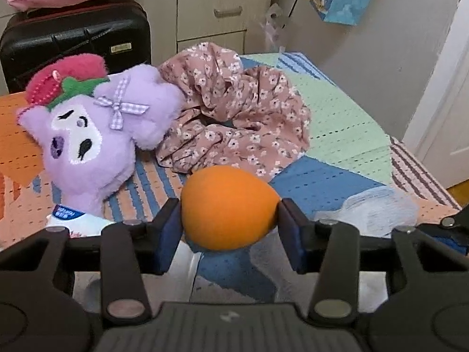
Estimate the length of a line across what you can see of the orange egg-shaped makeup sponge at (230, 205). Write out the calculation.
Physical size ≈ 3.7 cm
Opposite edges: (230, 166), (230, 250)
Apparent size = 250 - 166 = 84 px
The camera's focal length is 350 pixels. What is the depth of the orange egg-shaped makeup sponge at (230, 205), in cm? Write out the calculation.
Depth = focal length · physical size / apparent size = 350 · 3.7 / 84 = 15.4 cm
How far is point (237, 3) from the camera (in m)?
1.086
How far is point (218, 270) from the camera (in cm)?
18.0
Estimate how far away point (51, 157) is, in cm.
19.9
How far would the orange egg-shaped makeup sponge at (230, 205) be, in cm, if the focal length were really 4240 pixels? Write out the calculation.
Depth = focal length · physical size / apparent size = 4240 · 3.7 / 84 = 186.8 cm
